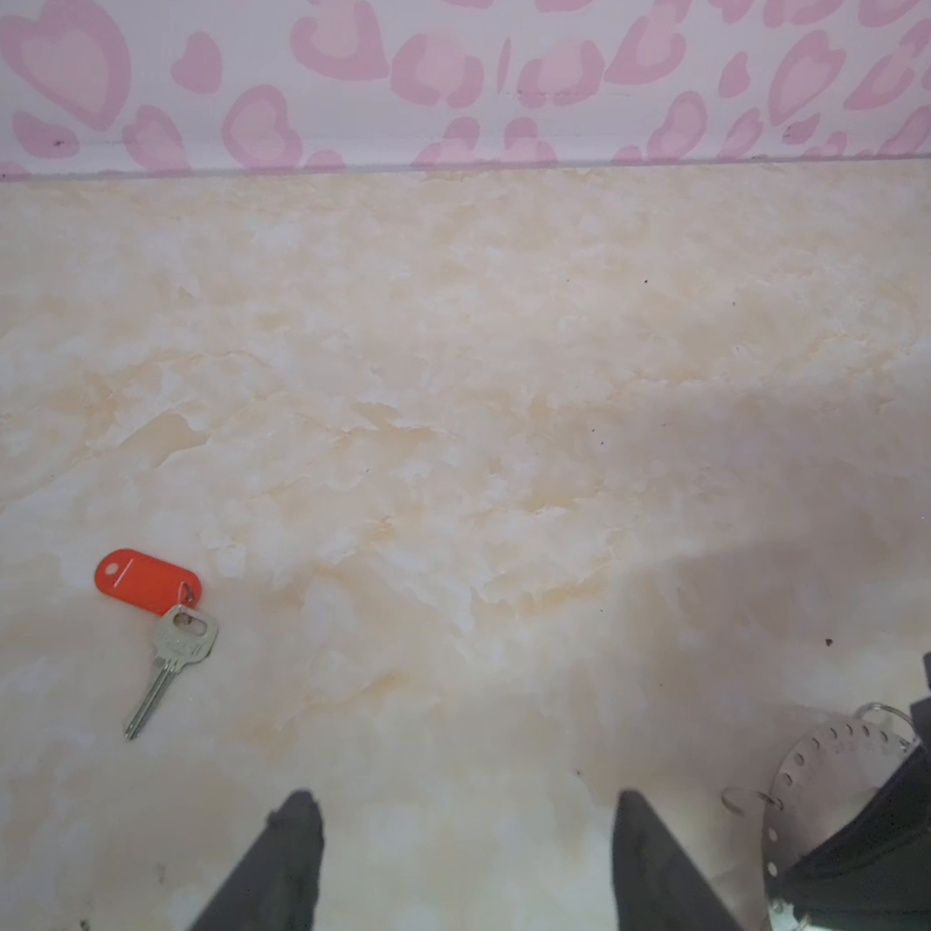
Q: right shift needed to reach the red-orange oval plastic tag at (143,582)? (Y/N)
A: N.
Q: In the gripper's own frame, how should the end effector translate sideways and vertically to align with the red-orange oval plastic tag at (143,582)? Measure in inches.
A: Left by 6 inches; down by 3 inches.
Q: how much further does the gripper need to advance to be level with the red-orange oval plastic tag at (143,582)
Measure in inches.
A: 6 inches.
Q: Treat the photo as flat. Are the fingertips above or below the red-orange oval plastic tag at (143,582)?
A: Below.
